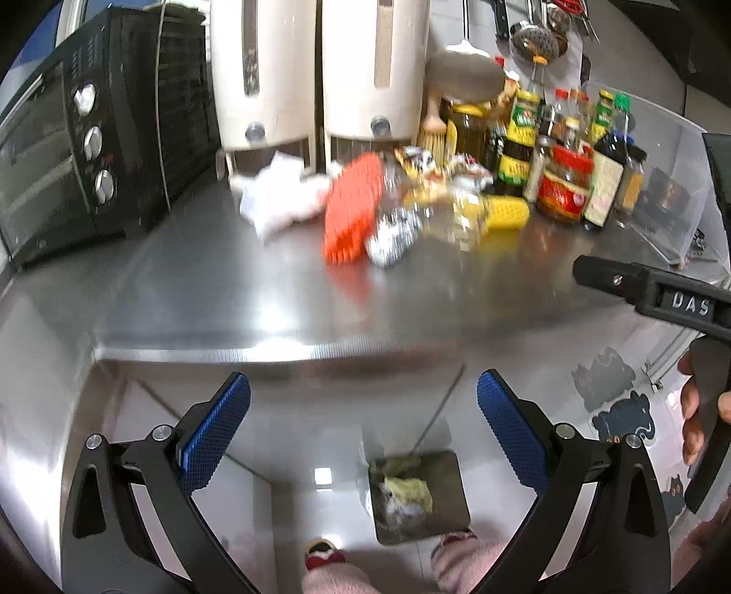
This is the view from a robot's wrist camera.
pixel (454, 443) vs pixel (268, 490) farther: Pixel (268, 490)
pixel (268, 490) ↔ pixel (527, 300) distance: 806 millimeters
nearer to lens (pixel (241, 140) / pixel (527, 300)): Pixel (527, 300)
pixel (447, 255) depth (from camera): 271 millimeters
